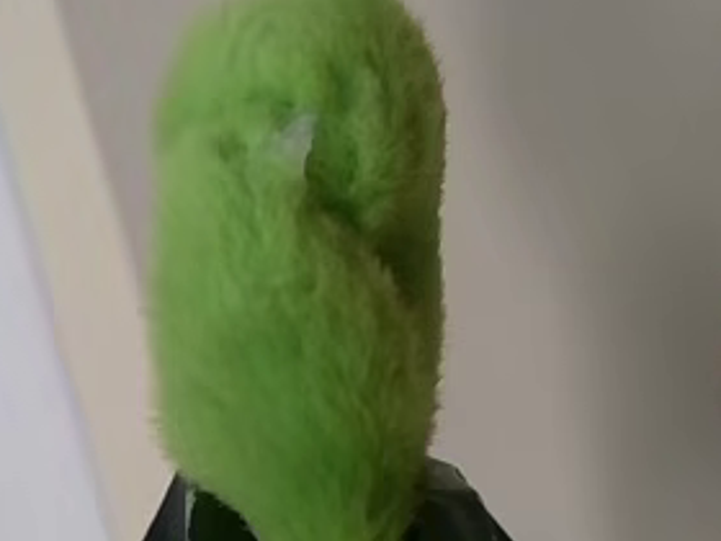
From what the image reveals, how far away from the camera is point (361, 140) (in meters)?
0.071

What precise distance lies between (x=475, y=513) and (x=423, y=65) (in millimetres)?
33

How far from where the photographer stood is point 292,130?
71 millimetres

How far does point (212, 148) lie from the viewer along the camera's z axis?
0.232 ft

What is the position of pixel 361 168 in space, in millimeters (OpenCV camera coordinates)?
(0, -7, 71)

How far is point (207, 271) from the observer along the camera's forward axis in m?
0.068

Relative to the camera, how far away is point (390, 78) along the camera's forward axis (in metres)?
0.074

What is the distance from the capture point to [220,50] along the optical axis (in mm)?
74

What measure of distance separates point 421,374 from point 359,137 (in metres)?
0.017

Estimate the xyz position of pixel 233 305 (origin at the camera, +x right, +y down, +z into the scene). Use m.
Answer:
(-0.009, 0.002, 0.067)

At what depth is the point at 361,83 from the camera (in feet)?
0.238

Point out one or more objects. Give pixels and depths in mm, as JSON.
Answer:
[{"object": "fluffy green zipper tag", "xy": [305, 284], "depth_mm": 67}]

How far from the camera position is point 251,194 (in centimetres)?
6.9
